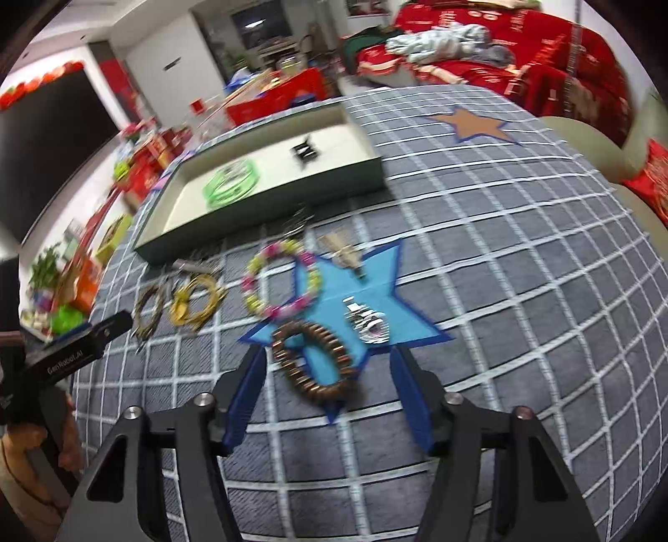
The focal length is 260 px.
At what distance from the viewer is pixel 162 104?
9.836ft

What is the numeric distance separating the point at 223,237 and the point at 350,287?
0.150m

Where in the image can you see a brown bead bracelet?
[313,363]

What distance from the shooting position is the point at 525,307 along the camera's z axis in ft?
0.442

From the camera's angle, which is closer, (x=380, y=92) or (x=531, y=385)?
(x=531, y=385)

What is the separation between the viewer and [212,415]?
0.228ft

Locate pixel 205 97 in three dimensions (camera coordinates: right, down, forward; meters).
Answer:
(-2.173, -3.360, 3.303)

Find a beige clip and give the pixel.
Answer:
[342, 250]

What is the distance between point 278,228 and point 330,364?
0.137 m

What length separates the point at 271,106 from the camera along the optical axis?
0.647 m

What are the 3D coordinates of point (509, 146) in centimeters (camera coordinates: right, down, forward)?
(23.5, -17.9, 23.2)

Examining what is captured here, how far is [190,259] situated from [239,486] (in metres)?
0.217

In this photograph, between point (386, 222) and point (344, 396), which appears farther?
point (386, 222)

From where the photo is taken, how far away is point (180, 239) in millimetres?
238

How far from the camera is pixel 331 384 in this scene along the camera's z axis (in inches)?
5.38

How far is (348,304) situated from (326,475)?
11.0cm

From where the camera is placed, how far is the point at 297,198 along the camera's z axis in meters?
0.223

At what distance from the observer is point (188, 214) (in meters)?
0.299

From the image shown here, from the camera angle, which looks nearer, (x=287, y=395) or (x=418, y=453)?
(x=418, y=453)
